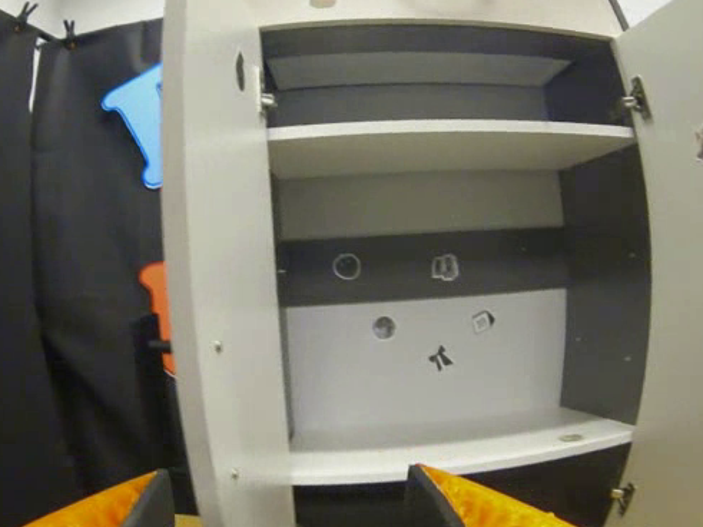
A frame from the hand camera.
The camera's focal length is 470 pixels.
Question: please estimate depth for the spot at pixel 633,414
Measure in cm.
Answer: 49.6 centimetres

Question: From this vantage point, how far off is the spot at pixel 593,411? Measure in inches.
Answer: 23.7 inches

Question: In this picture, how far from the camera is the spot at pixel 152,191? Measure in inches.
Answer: 33.7 inches

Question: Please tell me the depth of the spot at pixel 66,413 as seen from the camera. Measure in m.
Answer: 0.809 metres

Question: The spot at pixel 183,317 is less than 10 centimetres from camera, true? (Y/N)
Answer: N

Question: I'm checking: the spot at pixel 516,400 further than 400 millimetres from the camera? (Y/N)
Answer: Y

